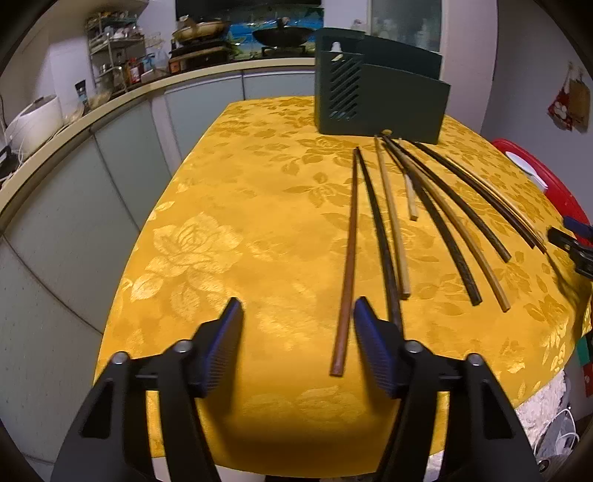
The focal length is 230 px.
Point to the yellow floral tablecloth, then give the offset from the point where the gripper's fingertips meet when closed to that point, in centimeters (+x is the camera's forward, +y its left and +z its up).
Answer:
(230, 237), offset (3.6, 4.9, 4.1)

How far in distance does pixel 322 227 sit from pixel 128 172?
849mm

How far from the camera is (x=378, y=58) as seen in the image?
0.239 m

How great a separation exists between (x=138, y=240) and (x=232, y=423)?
16.2 centimetres

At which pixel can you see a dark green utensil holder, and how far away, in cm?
[378, 100], 26.0 cm

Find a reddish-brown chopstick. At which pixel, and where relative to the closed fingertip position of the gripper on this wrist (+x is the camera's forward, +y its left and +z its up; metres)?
(348, 259), offset (0.018, -0.035, 0.026)

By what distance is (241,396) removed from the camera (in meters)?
0.093

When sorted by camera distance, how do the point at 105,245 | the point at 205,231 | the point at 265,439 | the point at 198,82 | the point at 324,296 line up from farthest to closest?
the point at 198,82
the point at 105,245
the point at 205,231
the point at 324,296
the point at 265,439

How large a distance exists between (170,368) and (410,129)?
1.288ft

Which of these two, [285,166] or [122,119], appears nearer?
[285,166]

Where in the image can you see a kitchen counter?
(111,107)

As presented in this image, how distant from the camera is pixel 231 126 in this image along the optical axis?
1.133ft

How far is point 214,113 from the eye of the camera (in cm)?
85.8

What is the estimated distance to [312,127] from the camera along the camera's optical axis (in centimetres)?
32.5

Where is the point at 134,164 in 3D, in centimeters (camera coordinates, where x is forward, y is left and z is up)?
(69.2, 63.7, 32.4)

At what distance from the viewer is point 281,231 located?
169 mm

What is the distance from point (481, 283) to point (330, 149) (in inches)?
8.86

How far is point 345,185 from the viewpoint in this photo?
210 mm

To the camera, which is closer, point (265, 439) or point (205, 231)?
point (265, 439)

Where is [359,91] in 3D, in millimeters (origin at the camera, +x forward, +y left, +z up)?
(252, -87, 212)

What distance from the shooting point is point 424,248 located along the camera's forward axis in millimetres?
156
